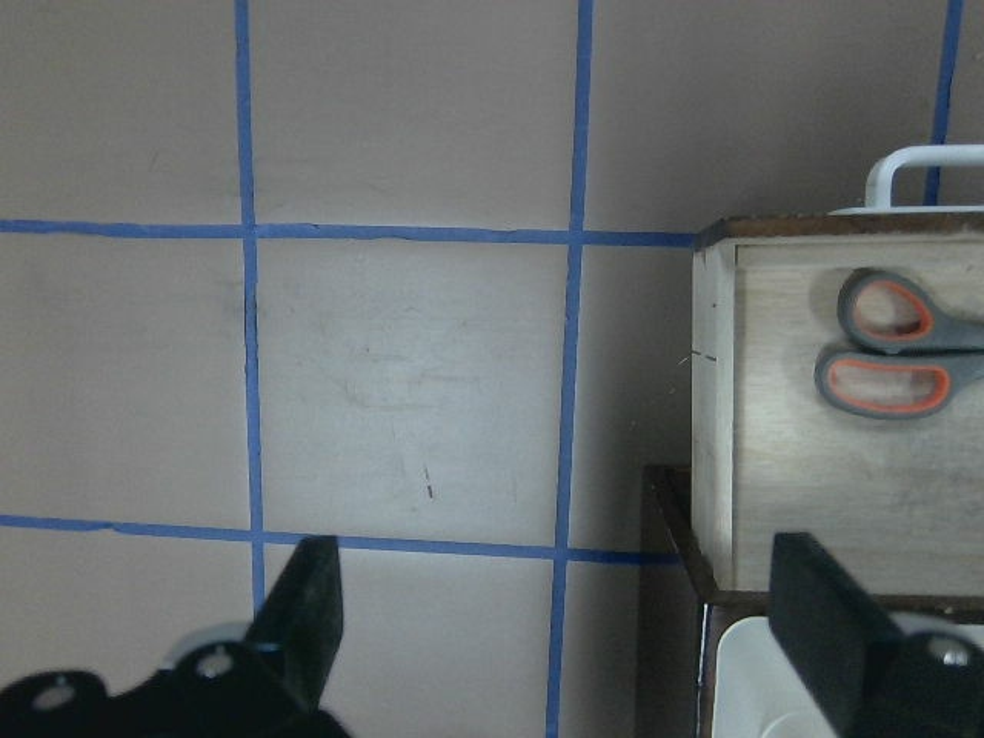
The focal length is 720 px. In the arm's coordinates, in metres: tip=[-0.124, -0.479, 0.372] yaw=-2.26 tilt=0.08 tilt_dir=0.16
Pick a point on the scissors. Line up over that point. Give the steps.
Scissors: pixel (924, 354)
Spot straight below the gripper: (563, 342)
Error right in the picture ≈ 0.195 m
Error up in the picture ≈ 0.008 m
Picture right, in the arm's axes = (cos(yaw), sin(yaw)) = (cos(-2.26), sin(-2.26)) = (-0.636, -0.772)
Picture up, in the arm's axes = (-sin(yaw), cos(yaw)) = (0.772, -0.636)
Move = error right × picture right + error up × picture up = 0.195 × (-0.636, -0.772) + 0.008 × (0.772, -0.636) = (-0.118, -0.156) m
New position = tip + move = (-0.124, -0.479) + (-0.118, -0.156) = (-0.242, -0.635) m
Distance to move = √((-0.118)² + (-0.156)²) = 0.196 m
Lined up to begin with (within 0.02 m)? 0.196 ≥ 0.02, so no
